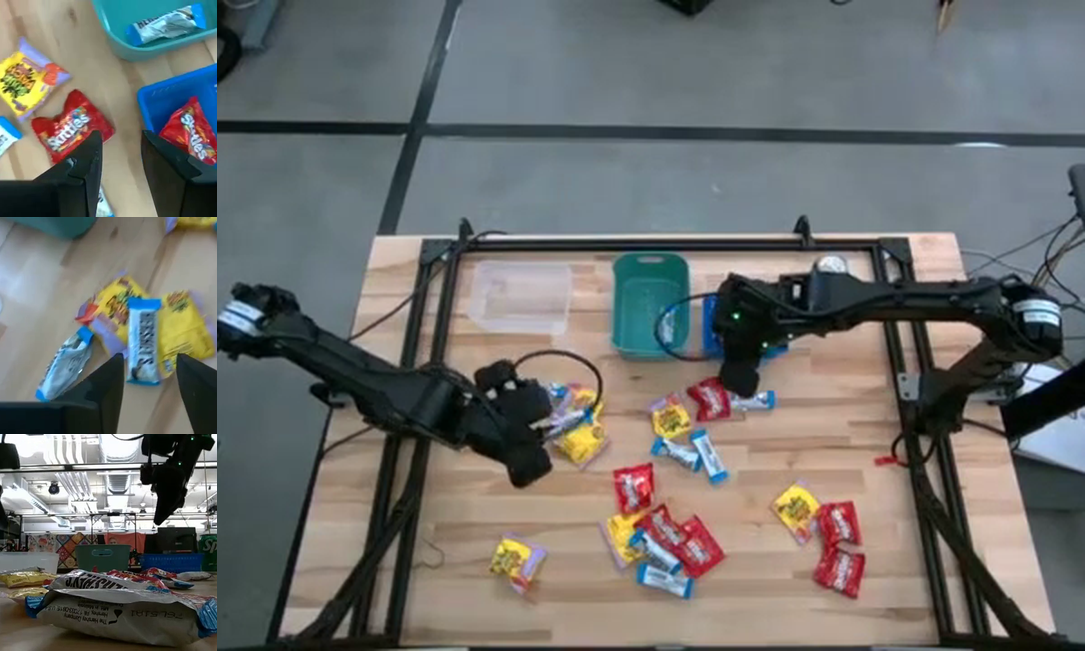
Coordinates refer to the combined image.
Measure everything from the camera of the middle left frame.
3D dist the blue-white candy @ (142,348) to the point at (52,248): 18.0cm.
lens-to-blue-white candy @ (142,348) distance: 18.6cm.
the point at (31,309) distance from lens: 25.1cm.
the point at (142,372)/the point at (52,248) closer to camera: The point at (142,372).
